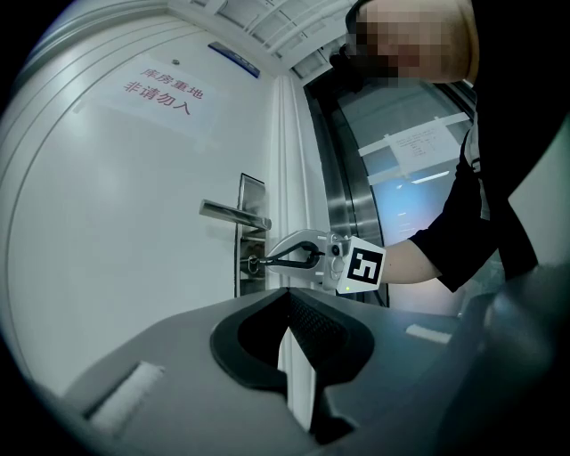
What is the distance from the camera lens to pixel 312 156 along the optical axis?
1.833 ft

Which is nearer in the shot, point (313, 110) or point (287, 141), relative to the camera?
point (287, 141)

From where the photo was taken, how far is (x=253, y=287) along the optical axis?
251mm

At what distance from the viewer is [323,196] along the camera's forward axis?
555mm

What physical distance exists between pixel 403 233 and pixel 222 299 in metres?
0.651

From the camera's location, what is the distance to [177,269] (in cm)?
17.2

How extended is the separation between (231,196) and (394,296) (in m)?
0.680

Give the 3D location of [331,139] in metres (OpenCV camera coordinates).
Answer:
(0.240, -0.462, 0.622)

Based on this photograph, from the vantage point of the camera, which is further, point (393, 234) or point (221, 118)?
point (393, 234)

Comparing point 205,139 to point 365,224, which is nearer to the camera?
point 205,139

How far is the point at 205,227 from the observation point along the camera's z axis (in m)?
0.219

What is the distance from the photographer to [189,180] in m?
0.208

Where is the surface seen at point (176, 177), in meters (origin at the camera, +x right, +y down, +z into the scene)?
(-0.195, -0.086, 0.191)

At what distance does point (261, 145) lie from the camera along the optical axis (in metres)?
0.365

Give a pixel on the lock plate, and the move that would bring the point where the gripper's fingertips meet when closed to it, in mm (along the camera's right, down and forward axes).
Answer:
[251,191], offset (-90, -133, 195)

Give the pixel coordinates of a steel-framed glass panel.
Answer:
(392, 161)

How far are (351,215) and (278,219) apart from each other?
40.5cm

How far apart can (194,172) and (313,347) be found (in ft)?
0.996

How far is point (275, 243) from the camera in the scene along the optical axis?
1.005ft
